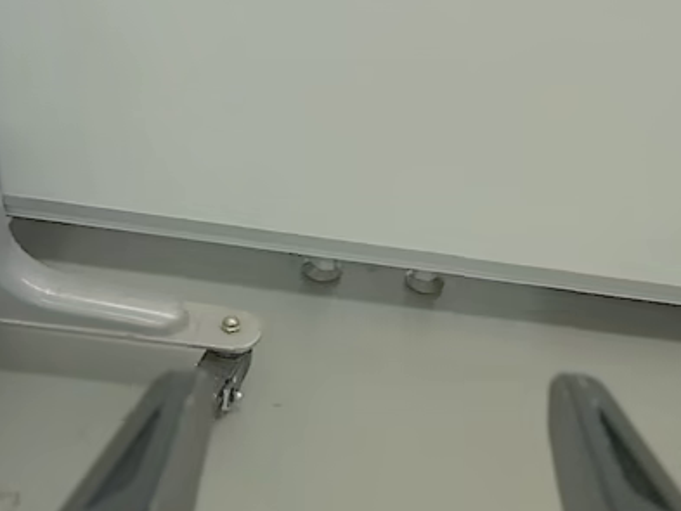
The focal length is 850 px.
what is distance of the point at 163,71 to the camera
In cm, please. 64.5 cm
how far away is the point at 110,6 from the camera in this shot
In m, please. 0.617 m
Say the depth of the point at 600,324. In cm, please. 82.2 cm
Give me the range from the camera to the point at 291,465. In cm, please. 63.5 cm
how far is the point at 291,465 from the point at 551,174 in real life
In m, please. 0.312 m
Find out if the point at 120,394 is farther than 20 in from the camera yep
